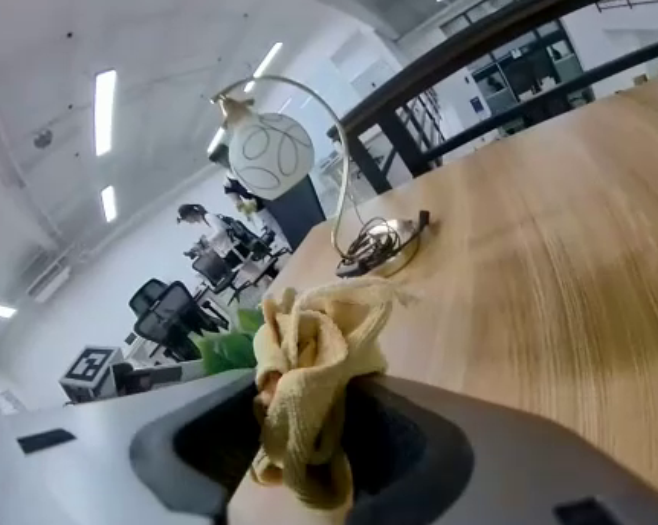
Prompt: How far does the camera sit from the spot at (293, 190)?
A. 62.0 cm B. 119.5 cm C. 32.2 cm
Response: B.

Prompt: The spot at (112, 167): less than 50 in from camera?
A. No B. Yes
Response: A.

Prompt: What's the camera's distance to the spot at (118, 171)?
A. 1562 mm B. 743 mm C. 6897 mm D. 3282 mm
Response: D.

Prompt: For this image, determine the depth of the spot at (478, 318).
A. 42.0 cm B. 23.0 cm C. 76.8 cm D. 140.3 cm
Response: B.

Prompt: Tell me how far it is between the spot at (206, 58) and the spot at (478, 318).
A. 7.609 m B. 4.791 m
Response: B.

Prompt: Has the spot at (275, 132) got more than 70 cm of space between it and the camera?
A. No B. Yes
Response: A.

